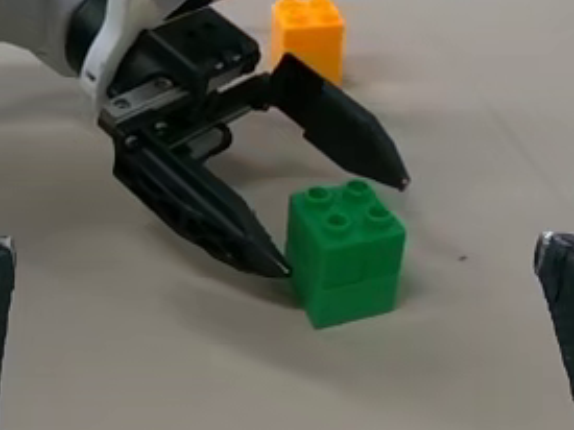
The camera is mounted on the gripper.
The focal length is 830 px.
A curtain is lowered over the photo from its top edge. Which of the green cube near [345, 253] or the orange-yellow cube near [307, 32] gets covered first?

the orange-yellow cube

With y growing downward, would a filter keeping objects whose y is smaller than the y of the orange-yellow cube near [307, 32] keep the green cube near [345, 253]?

no

Suppose a radar at the camera lens pinged once. Would the echo off the green cube near [345, 253] arrive after the echo off the orange-yellow cube near [307, 32]?

no

